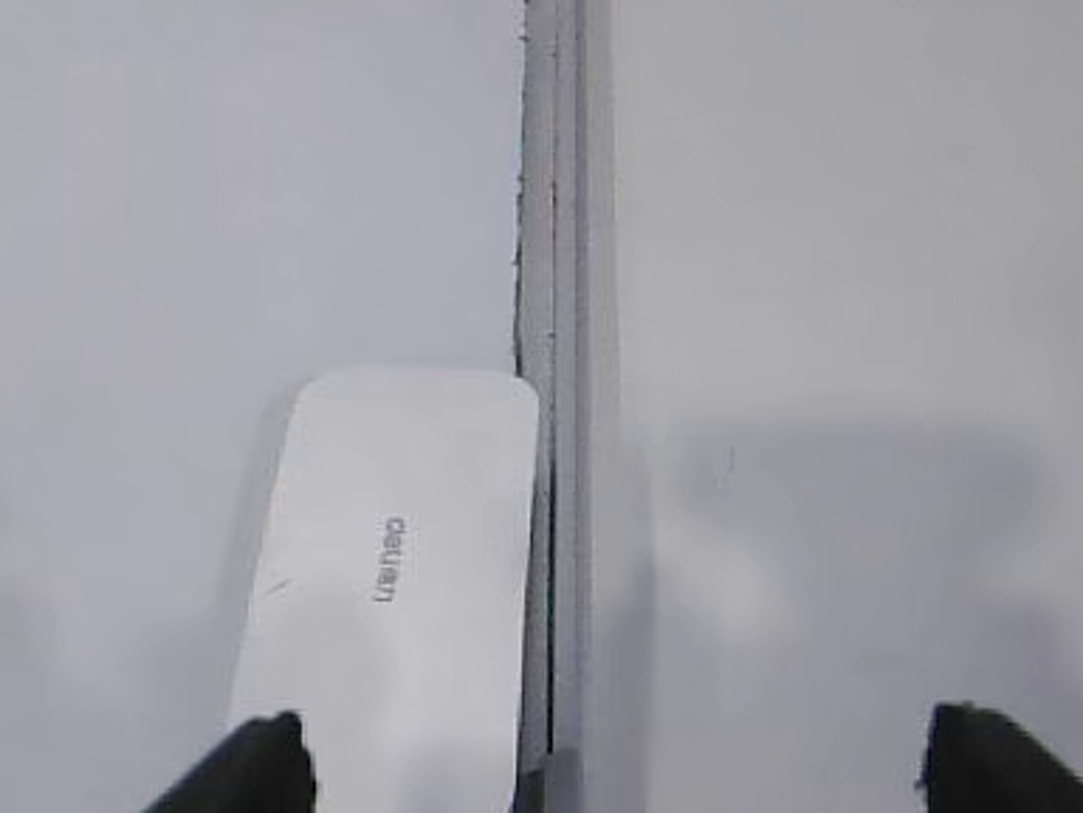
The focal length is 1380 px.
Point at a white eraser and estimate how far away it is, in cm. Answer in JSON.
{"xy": [382, 636], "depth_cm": 30.0}
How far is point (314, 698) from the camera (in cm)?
29.3
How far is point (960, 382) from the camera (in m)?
0.41
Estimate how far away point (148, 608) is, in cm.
34.2
